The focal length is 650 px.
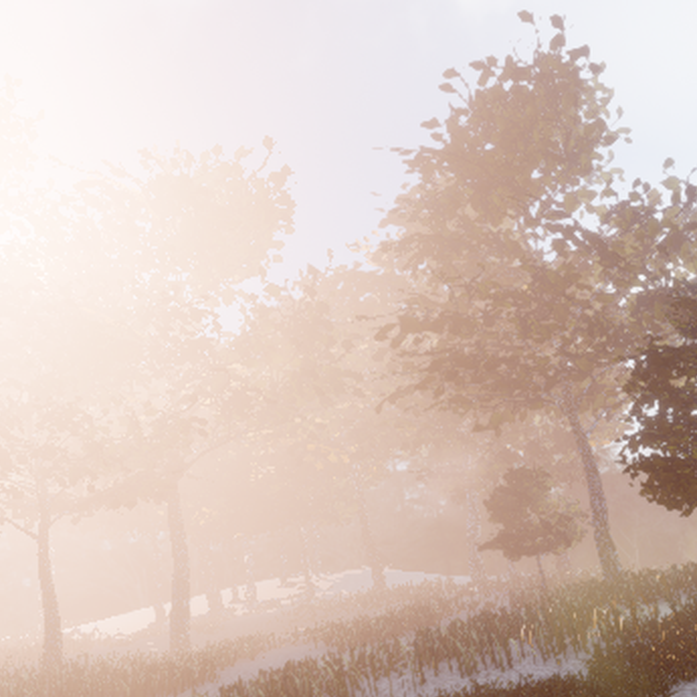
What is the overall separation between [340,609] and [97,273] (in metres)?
33.8

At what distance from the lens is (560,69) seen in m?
32.1

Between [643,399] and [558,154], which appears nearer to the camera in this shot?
[643,399]

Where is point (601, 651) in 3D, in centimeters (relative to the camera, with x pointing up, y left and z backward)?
(-771, -640, -1563)

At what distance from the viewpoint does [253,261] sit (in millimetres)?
54123

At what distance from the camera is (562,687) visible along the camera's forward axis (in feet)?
41.7

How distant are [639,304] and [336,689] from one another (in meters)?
19.4

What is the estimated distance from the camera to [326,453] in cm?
5371

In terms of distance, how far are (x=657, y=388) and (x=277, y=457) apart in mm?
45914

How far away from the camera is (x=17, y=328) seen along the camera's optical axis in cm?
3584

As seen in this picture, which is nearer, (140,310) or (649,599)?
(649,599)

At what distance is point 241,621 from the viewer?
54940 millimetres

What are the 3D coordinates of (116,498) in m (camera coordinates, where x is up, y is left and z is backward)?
(-9.16, 13.99, -38.30)

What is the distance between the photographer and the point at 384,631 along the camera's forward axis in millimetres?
31516

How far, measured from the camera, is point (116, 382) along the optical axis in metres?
39.6

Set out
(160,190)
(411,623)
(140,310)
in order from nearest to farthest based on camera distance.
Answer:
(411,623)
(140,310)
(160,190)

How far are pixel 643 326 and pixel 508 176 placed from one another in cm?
982

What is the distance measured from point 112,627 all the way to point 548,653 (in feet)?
230

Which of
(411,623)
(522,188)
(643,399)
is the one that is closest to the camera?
(643,399)

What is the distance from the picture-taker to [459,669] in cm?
1718

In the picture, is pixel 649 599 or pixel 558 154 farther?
pixel 558 154

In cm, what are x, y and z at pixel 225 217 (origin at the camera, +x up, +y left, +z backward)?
(883, 853, -4601)

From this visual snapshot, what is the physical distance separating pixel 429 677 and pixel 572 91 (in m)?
28.0
